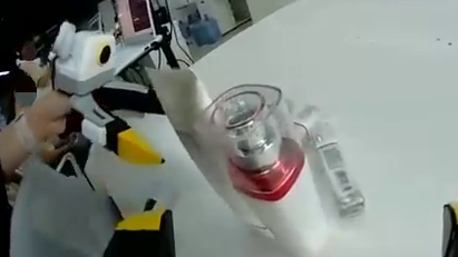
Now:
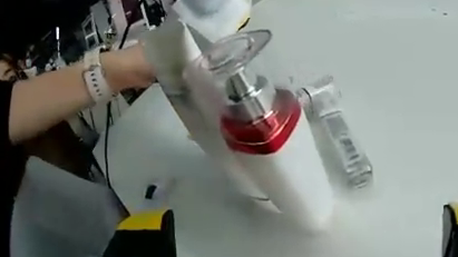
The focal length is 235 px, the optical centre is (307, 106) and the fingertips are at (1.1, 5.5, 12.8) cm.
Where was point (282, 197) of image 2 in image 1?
[281, 230]
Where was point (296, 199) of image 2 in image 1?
[295, 234]
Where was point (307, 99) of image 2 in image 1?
[303, 132]
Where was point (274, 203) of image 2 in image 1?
[273, 232]
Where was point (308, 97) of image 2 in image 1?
[305, 131]
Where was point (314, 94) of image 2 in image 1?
[311, 127]
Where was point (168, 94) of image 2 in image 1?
[176, 128]
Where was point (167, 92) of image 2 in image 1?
[175, 127]
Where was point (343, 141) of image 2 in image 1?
[338, 173]
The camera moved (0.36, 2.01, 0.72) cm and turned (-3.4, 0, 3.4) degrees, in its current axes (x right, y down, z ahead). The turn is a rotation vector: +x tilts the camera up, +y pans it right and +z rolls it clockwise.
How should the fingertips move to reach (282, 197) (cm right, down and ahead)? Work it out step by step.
Same point in image 1: (281, 230)
Lens distortion: too large to triangulate
Estimated depth ~ 14.2 cm
Right of the camera ~ -1.6 cm
Down from the camera ~ 5.9 cm
From the fingertips = (right, down, depth) - fingertips = (-1.6, 5.9, 14.2) - (1.1, 5.5, 12.8) = (-2.7, 0.4, 1.4) cm
Would the fingertips close on that exact spot? maybe
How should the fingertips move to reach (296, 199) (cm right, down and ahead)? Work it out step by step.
Same point in image 1: (295, 234)
Lens distortion: too large to triangulate
Estimated depth ~ 14.4 cm
Right of the camera ~ -0.7 cm
Down from the camera ~ 6.1 cm
From the fingertips = (right, down, depth) - fingertips = (-0.7, 6.1, 14.4) - (1.1, 5.5, 12.8) = (-1.8, 0.6, 1.6) cm
Would the fingertips close on that exact spot? no
